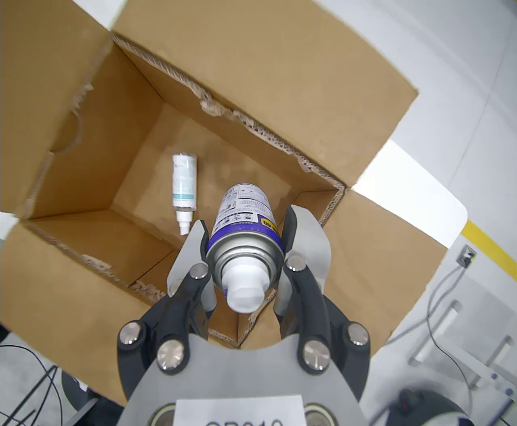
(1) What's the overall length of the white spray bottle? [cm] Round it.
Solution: About 14 centimetres.
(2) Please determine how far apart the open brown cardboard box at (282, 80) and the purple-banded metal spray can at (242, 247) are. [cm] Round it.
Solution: About 18 centimetres.
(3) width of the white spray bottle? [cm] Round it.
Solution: About 4 centimetres.
